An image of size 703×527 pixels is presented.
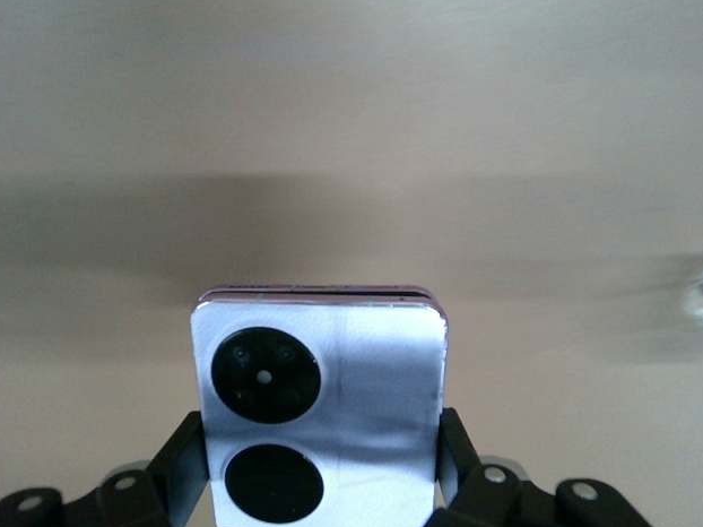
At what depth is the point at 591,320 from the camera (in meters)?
0.32

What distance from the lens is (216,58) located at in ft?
0.70

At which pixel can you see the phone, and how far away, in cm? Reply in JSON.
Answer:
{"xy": [319, 396], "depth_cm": 12.6}

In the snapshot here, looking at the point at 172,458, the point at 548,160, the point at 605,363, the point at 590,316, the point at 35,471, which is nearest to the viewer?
the point at 172,458

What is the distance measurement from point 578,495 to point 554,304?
0.23 m

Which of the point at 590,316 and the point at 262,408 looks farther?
the point at 590,316

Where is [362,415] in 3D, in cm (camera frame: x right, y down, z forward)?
(0.3, 4.4, 12.7)

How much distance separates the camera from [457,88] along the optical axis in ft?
0.75

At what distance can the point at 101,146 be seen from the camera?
235mm

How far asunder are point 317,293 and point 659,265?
0.911ft

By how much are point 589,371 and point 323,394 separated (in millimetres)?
303

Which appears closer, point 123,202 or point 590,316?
point 123,202

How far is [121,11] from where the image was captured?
0.20 metres

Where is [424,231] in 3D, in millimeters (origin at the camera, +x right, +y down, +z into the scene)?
(45, -20, 273)

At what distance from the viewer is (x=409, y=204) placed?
0.862 feet

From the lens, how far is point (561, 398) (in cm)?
36.4

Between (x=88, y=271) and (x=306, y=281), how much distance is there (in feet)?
0.46

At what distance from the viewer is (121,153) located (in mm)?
237
